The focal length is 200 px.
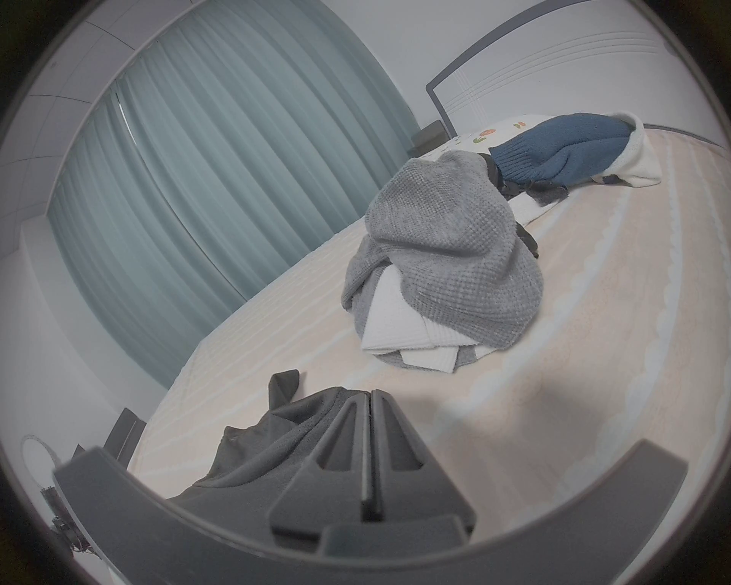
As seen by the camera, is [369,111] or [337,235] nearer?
[337,235]

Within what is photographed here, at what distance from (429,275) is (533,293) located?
0.220 ft

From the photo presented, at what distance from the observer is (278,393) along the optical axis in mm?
165

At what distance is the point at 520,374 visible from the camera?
9.7 cm

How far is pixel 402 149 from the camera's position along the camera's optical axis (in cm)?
119.1

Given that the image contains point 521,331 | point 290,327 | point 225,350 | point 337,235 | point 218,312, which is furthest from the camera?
point 218,312

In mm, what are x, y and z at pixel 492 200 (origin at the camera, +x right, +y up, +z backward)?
(87, 63, -112)

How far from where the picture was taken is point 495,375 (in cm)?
10.7

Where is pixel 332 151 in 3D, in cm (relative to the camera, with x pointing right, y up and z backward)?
(-19.8, 87.3, -104.8)

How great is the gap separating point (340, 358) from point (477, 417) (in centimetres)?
14.4

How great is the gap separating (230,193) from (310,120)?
26.43 inches

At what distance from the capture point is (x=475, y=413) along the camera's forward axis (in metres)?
0.097

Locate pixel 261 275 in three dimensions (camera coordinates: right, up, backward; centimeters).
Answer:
(-69.6, 11.7, -124.1)

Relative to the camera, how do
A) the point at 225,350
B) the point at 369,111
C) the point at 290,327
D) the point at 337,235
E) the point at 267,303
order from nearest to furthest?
the point at 290,327 → the point at 225,350 → the point at 267,303 → the point at 337,235 → the point at 369,111

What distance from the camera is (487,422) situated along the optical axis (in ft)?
0.289

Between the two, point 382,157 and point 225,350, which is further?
point 382,157

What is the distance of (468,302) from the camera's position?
10.4 centimetres

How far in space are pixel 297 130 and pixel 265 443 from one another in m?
1.419

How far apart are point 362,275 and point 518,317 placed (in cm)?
16.7

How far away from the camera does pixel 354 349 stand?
205 millimetres

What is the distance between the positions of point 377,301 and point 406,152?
1472mm

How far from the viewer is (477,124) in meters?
0.686

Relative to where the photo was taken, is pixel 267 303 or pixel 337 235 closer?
pixel 267 303
